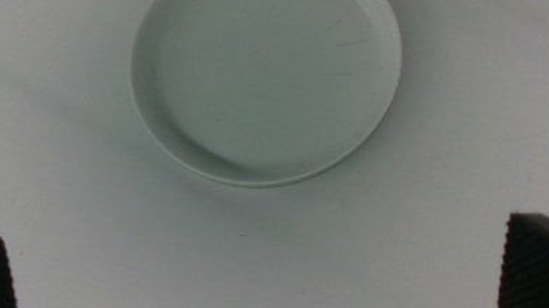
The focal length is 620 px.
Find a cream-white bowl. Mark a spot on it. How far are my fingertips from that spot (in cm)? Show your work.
Where the fingertips would meet: at (265, 291), depth ≈ 11.9 cm
Cream-white bowl: at (264, 58), depth ≈ 44.3 cm
Ahead = object depth - fingertip depth = 44.3 - 11.9 = 32.4 cm
Right of the fingertips ≈ 1.9 cm
Down from the fingertips ≈ -7.8 cm
Distance = √(ahead² + right² + down²) = √(32.4² + 1.9² + (-7.8)²) = 33.4 cm
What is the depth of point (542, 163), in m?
0.394
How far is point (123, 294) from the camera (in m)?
0.397
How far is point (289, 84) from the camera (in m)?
0.433
